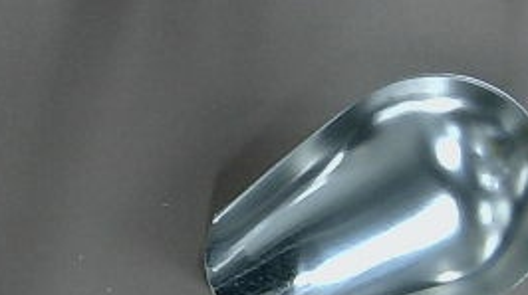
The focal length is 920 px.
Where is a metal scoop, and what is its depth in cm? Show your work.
Location: (417, 206)
Edge pixels: (448, 75), (517, 282)
Apparent size = √((517 - 448)² + (282 - 75)²) = 218 px
Actual size ≈ 9.0 cm
Depth = focal length · actual size / apparent size = 920 · 9.0 / 218 = 38.0 cm
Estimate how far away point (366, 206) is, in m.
0.383
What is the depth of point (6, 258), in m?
0.397
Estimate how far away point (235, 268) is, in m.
0.387
